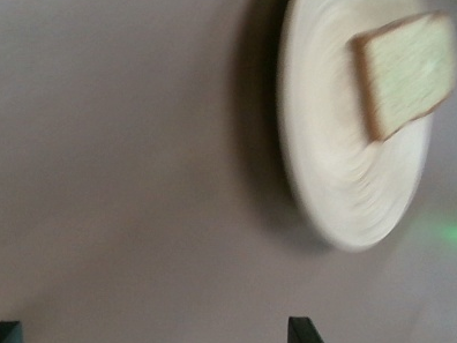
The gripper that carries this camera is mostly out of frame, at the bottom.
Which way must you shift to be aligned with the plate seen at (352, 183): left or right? right
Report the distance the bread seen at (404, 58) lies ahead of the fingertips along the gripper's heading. roughly 30.6 cm
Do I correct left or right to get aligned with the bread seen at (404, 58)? right
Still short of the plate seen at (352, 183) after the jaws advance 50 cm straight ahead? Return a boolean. false
